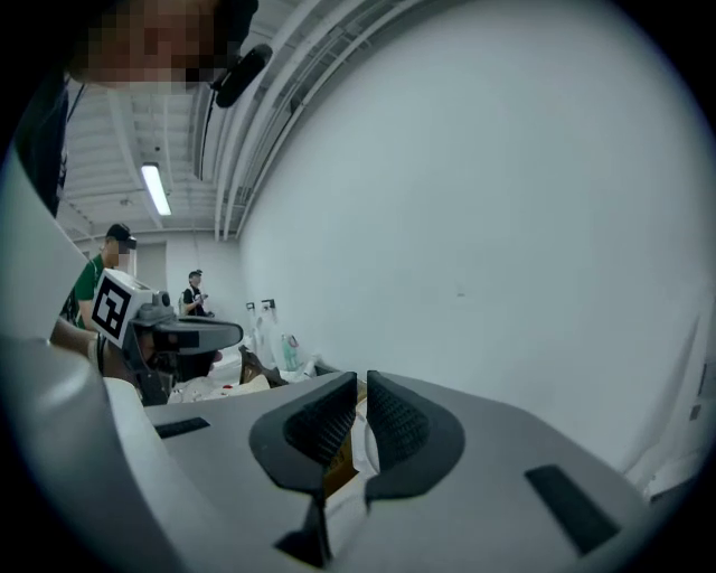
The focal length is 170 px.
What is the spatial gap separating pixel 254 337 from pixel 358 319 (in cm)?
112.2

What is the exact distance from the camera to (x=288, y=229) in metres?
1.281

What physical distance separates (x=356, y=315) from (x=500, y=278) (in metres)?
0.607

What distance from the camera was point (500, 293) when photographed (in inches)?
15.46

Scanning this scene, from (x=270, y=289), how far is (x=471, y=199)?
1.899 metres

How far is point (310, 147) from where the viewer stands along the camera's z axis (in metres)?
0.983

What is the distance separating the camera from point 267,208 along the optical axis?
1.628m

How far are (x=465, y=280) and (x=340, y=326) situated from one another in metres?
0.659

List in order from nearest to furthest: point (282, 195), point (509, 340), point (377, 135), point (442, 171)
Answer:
point (509, 340)
point (442, 171)
point (377, 135)
point (282, 195)

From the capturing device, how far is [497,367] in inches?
15.62

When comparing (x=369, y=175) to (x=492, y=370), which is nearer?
(x=492, y=370)

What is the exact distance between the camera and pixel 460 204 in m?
0.445

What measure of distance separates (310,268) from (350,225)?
44.0 centimetres

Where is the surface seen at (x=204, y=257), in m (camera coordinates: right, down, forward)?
(-3.287, -0.623, 2.779)

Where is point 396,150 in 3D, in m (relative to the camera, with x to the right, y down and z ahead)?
(0.142, -0.547, 0.560)

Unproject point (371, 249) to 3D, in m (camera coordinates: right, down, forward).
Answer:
(0.047, -0.163, 0.704)

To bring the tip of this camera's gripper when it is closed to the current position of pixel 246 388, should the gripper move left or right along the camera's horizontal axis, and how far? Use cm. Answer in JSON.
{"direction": "left", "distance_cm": 40.4}

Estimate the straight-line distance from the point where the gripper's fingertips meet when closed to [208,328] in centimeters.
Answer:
16.5

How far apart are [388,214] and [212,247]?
4034 mm

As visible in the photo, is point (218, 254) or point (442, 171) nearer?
point (442, 171)

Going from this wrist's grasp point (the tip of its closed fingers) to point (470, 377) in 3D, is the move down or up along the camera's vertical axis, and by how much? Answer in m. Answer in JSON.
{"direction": "down", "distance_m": 0.238}

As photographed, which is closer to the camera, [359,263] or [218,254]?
[359,263]

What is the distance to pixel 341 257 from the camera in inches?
33.22

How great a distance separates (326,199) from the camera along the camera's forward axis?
35.38 inches

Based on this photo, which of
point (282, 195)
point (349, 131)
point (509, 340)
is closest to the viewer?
point (509, 340)

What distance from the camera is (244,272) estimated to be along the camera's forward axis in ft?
9.240

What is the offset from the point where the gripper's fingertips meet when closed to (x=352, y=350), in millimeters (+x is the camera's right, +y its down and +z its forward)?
(-34, 279, 750)
